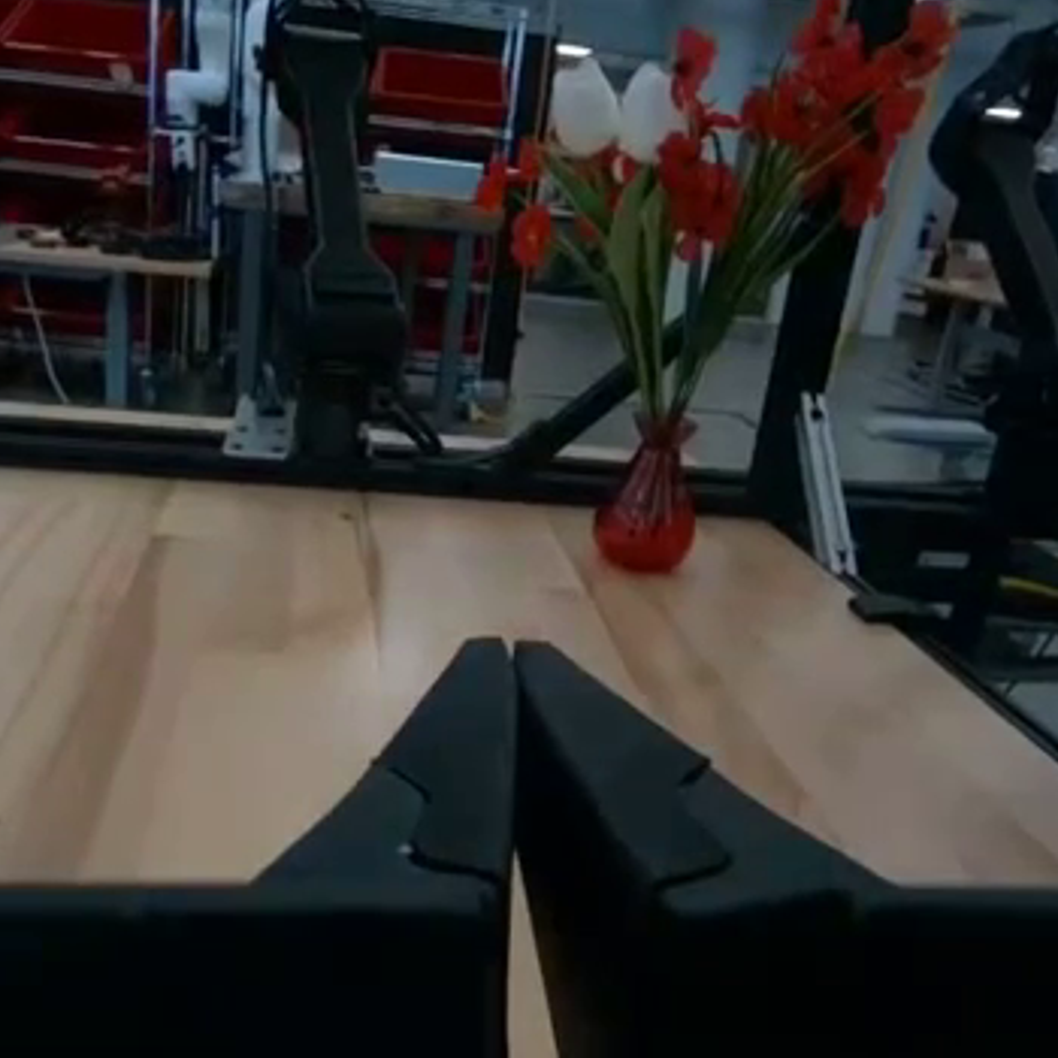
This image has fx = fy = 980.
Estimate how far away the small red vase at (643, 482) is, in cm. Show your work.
Real size ≈ 9.7 cm
Opposite edges: (643, 427), (643, 572)
Size in pixels = 572 - 427 = 145 px
Depth = focal length * real size / size in pixels = 980 * 9.7 / 145 = 65.6 cm
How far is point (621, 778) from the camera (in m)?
0.073
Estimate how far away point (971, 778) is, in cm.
45.9
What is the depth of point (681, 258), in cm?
53.5
